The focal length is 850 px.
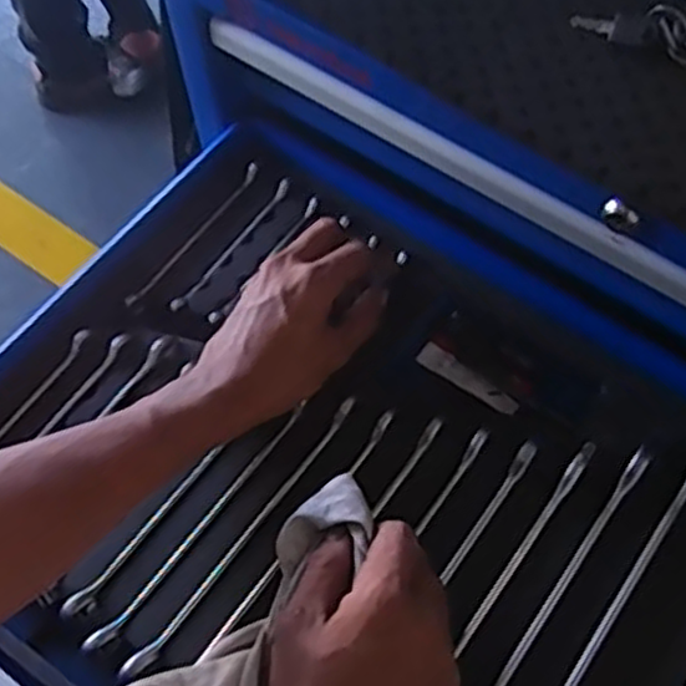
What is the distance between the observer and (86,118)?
1745mm

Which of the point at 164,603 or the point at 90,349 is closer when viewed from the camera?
the point at 164,603

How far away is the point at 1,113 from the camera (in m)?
1.861

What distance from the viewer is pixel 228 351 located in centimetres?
51.1

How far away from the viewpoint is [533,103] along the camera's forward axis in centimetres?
46.8

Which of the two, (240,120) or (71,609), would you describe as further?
(240,120)

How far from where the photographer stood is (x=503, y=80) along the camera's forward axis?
477 millimetres

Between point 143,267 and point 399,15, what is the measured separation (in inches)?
9.70

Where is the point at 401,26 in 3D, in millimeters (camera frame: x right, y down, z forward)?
(34, -181, 495)

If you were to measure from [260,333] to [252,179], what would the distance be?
176mm

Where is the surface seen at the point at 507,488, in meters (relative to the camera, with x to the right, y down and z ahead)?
(0.101, 0.090, 0.516)

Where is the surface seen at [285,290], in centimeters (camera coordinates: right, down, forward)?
(-3.4, -3.1, 51.4)

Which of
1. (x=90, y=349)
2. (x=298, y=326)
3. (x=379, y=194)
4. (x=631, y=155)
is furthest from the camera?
(x=379, y=194)

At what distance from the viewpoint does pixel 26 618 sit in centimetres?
50.0

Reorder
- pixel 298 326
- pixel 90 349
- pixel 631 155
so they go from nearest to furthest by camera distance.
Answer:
1. pixel 631 155
2. pixel 298 326
3. pixel 90 349

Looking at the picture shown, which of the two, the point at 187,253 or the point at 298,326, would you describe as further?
the point at 187,253

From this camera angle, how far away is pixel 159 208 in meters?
0.623

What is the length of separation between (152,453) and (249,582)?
0.108 metres

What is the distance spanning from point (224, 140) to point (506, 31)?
240mm

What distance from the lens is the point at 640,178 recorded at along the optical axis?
17.75 inches

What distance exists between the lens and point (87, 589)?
498mm

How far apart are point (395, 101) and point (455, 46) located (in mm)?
49

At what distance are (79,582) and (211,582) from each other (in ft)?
0.255
